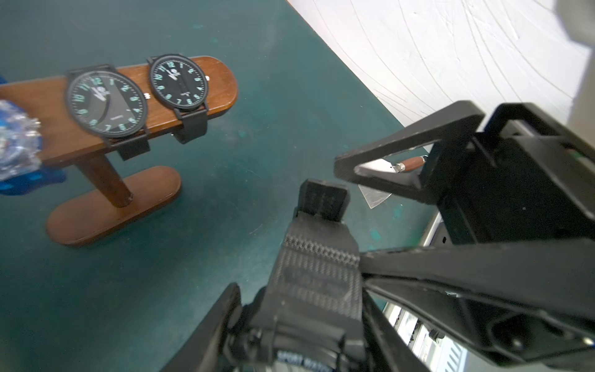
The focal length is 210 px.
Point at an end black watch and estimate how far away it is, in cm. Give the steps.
Pixel: (106, 102)
Edge pixels: (91, 133), (131, 80)
Apparent size = √((131 − 91)² + (133 − 80)²) = 66 px
Actual size ≈ 3.9 cm
Distance from the camera = focal length × actual size ÷ apparent size = 210 × 3.9 ÷ 66 = 12.4 cm
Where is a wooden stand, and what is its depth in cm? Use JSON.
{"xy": [102, 211], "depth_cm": 22.1}
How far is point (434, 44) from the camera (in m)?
0.47
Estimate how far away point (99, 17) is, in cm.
33.5
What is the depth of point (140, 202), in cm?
23.8
